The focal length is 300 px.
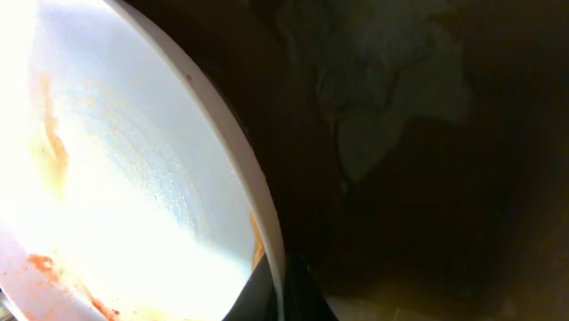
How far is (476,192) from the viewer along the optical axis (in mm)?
65

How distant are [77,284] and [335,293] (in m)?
0.139

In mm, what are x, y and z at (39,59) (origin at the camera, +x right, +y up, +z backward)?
(-98, 40, -119)

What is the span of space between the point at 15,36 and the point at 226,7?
95 millimetres

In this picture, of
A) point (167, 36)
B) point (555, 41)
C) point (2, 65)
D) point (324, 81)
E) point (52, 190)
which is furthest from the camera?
point (52, 190)

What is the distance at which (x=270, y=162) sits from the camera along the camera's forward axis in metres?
0.094

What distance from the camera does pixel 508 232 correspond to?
64mm

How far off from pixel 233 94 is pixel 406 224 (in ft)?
0.203

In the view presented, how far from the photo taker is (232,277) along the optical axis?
11.6 cm

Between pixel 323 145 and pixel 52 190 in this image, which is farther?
pixel 52 190

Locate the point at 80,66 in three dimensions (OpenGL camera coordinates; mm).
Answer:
(-79, 36, -116)

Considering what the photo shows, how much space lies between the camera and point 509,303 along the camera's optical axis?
69 mm

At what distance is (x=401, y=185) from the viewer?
0.074 meters

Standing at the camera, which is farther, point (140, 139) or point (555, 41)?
point (140, 139)

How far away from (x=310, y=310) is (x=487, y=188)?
0.147 feet

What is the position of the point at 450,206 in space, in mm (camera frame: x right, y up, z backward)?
(38, -10, -69)

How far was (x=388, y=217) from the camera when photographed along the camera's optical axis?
0.079m

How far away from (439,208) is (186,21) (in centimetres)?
8.9

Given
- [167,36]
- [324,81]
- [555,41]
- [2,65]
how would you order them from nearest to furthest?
[555,41] → [324,81] → [167,36] → [2,65]

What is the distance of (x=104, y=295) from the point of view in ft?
0.507

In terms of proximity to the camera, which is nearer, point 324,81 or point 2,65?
point 324,81

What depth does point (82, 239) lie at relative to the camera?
14.6cm

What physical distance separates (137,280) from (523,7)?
0.165 m
